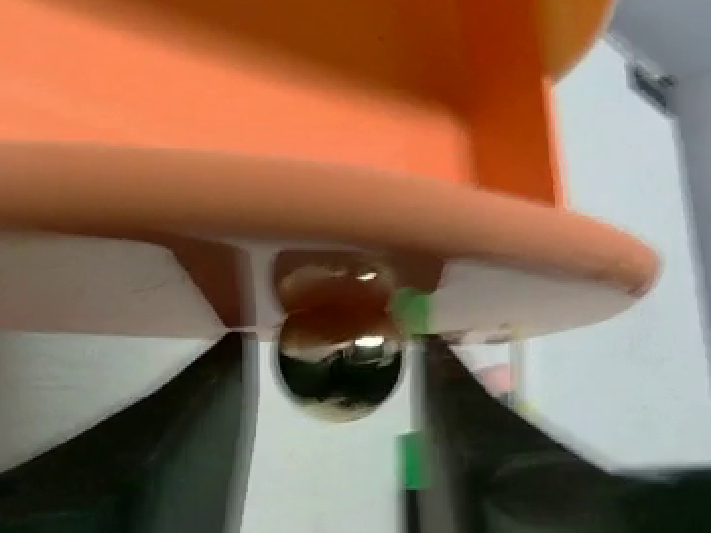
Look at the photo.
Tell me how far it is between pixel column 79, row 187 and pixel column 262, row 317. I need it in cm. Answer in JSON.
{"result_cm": 6.5}

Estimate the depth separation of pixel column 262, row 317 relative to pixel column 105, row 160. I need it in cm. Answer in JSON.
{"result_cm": 6.2}

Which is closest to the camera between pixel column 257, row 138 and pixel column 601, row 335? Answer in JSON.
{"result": "pixel column 257, row 138"}

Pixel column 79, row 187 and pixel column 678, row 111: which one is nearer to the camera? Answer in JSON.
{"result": "pixel column 79, row 187"}

